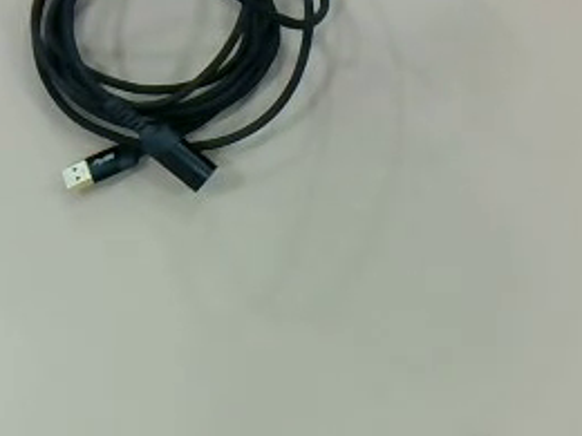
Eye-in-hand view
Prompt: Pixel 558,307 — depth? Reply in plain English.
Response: Depth: 0.361 m.

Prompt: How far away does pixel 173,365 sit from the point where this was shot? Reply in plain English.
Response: That's 0.356 m.

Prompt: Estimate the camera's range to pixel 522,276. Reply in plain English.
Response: It's 0.364 m away.

